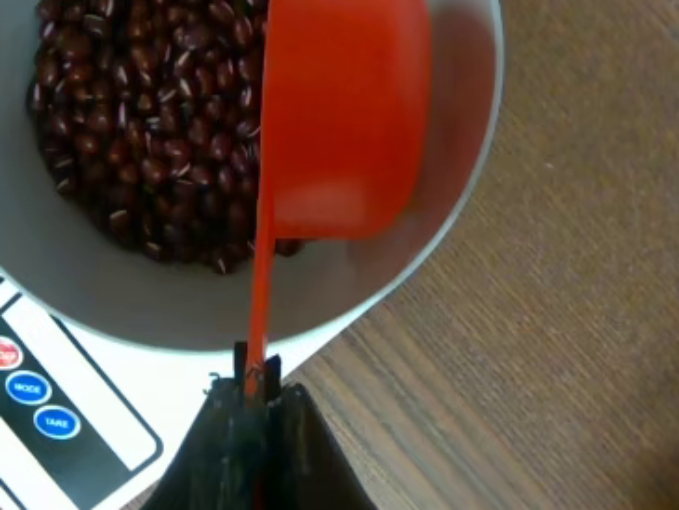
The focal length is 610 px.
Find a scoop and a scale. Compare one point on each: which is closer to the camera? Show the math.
Scoop: pixel (346, 62), depth: about 10.6 cm
Scale: pixel (62, 406), depth: about 19.1 cm
Comparison: 10.6 < 19.1
Answer: scoop
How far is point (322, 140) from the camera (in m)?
0.106
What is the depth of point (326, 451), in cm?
7.0
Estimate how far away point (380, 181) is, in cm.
11.0
